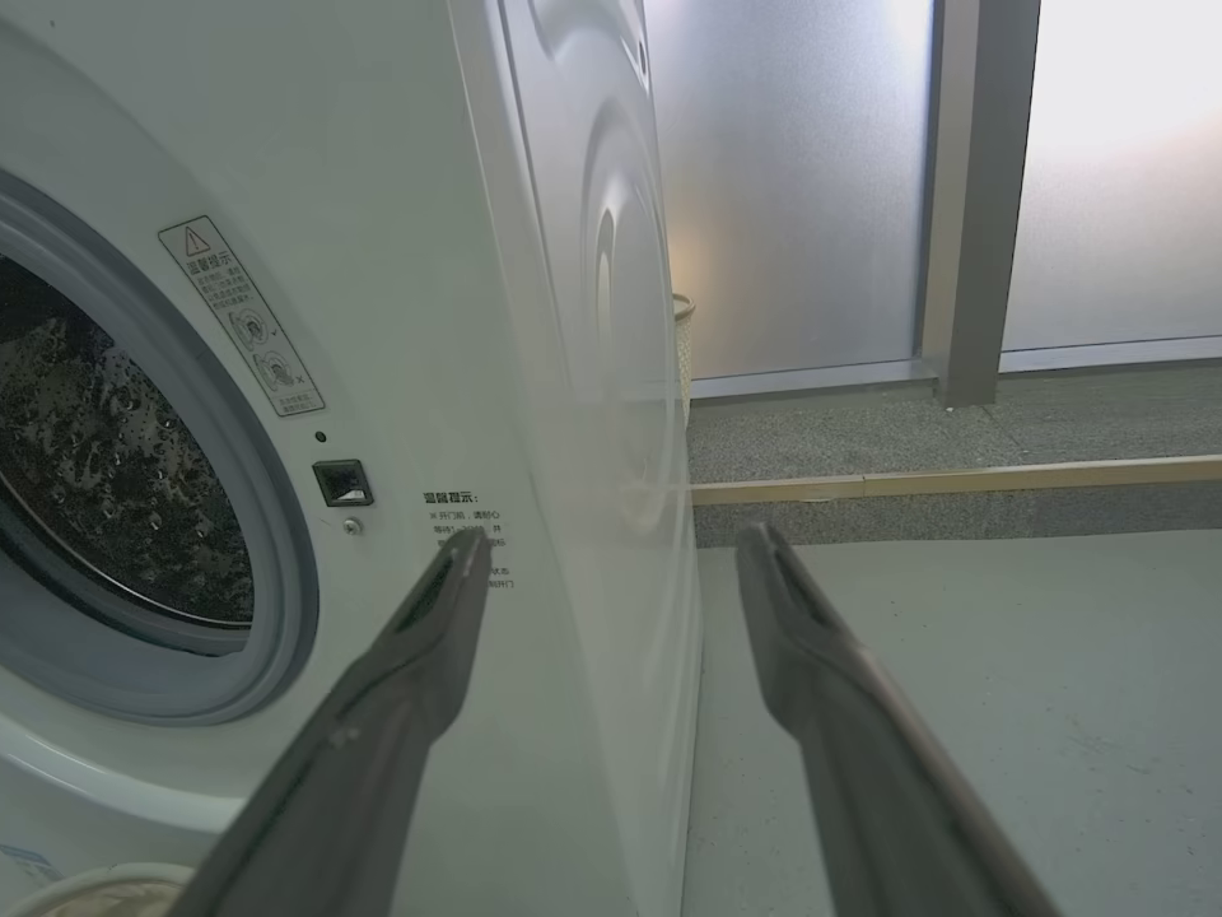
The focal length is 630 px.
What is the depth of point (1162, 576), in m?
0.815
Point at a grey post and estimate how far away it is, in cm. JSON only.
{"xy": [968, 190], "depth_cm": 94.0}
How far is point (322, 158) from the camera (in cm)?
20.0
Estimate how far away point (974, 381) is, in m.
1.061
